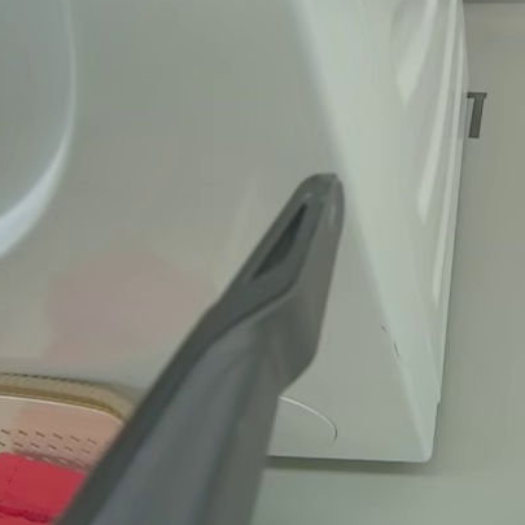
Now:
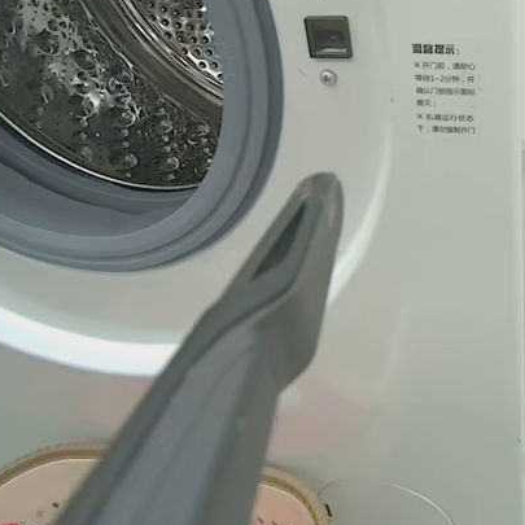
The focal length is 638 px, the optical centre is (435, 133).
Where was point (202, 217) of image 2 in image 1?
out of view
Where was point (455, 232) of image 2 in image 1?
[206, 44]
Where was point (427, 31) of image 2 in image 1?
out of view
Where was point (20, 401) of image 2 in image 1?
out of view
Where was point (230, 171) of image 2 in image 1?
out of view
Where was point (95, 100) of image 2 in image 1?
out of view
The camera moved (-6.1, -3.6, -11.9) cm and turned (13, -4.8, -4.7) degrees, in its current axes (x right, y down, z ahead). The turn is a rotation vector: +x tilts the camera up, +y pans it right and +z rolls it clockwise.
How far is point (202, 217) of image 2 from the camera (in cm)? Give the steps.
In image 1: out of view, so can't triangulate
Estimated depth ≈ 35.9 cm
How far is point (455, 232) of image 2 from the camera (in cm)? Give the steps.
In image 1: (206, 44)
Lens distortion: small
Corrected for the turn = (206, 44) rotated by (-13, 4.8, 4.7) degrees = (268, 174)
Shift in x = 268 − 455 = -187 px
Pixels from centre = 268 − 435 = -167 px
Depth = (focal length × move right − pixels from centre × move ahead) ÷ shift = (638 × (-6.1) − (-167) × (-11.9)) ÷ (-187) = (-3891.8 − 1987.3) ÷ (-187) = -5879.1 ÷ (-187) = 31.4 cm
